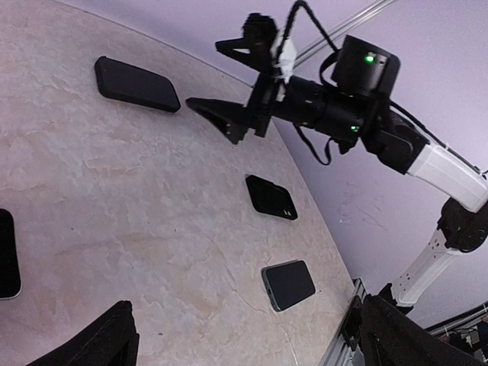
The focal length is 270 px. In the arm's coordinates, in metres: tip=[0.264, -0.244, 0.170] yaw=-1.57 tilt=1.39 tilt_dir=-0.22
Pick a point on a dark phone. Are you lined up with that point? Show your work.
Dark phone: at (271, 198)
Where the gripper would land, going straight down: (95, 346)
Gap right in the image ≈ 0.249 m
Gap up in the image ≈ 0.341 m
Image right, in the arm's axes = (cos(yaw), sin(yaw)) = (cos(-1.57), sin(-1.57)) = (0.001, -1.000)
Image up, in the arm's axes = (-sin(yaw), cos(yaw)) = (1.000, 0.001)
Move = gap right × image right + gap up × image up = 0.249 × (0.001, -1.000) + 0.341 × (1.000, 0.001) = (0.341, -0.249) m
Target = tip + move = (0.264, -0.244) + (0.341, -0.249) = (0.605, -0.493) m
Distance to move = √(0.341² + (-0.249)²) = 0.422 m
Lined up (within 0.02 m)? 0.422 ≥ 0.02, so no
